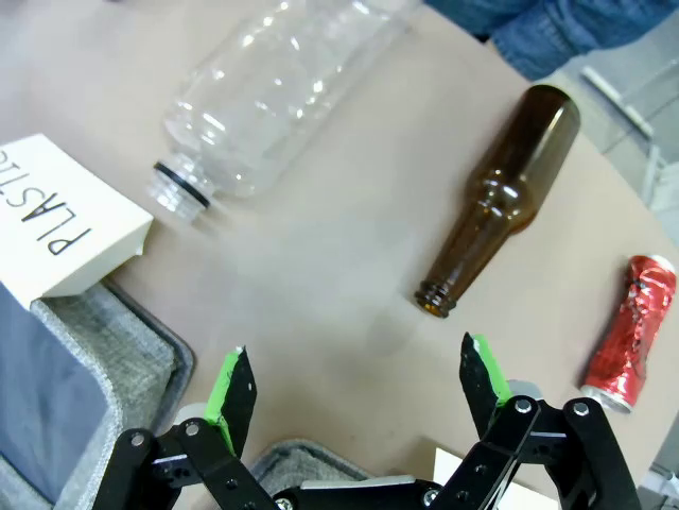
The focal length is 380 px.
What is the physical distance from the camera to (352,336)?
0.251 metres

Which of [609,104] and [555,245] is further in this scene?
[609,104]

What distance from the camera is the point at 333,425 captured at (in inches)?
9.60

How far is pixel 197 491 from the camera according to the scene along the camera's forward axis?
0.740 feet

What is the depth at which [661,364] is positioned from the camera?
0.285 metres

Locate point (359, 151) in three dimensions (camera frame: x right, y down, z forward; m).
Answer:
(0.014, -0.077, 0.264)

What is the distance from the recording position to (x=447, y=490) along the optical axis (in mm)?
70

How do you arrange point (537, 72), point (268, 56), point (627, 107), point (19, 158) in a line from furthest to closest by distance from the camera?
point (627, 107), point (537, 72), point (268, 56), point (19, 158)

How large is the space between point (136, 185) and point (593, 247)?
14.41 inches

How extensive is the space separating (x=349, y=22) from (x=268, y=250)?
19.6 centimetres

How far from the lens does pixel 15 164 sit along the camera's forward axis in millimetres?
174

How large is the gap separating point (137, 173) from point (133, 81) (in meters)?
0.081

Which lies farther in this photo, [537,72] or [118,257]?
[537,72]

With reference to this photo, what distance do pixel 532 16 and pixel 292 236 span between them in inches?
13.20

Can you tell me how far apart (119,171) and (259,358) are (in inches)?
6.55

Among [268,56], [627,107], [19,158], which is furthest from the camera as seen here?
[627,107]

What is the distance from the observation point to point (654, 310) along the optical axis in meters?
0.241

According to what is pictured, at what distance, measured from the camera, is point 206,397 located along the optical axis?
23.7 centimetres

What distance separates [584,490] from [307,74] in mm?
289

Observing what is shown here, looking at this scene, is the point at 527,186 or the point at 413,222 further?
the point at 413,222

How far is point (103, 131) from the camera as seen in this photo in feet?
0.799

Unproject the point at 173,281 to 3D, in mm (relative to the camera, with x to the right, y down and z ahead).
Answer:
(-110, 13, 241)

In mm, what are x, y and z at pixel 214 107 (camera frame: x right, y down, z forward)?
(-86, -106, 244)
